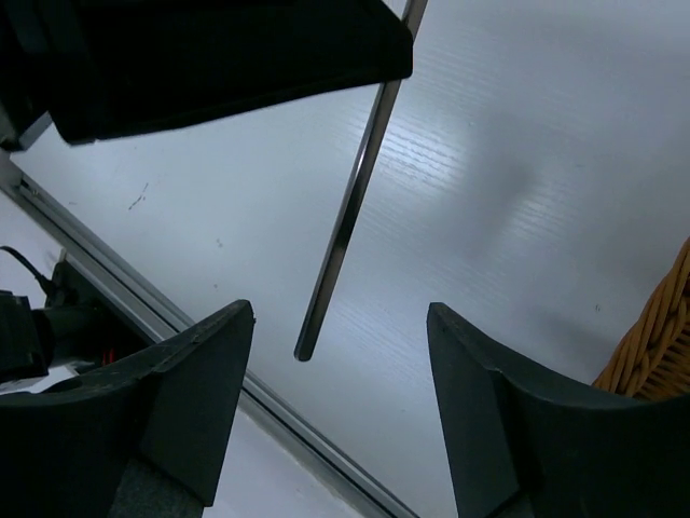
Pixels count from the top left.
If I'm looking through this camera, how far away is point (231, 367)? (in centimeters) 12.6
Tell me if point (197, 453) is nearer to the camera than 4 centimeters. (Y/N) N
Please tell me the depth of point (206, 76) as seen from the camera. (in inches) 3.7
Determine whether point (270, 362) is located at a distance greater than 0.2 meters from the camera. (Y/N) Y
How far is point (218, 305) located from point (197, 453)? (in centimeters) 30.6
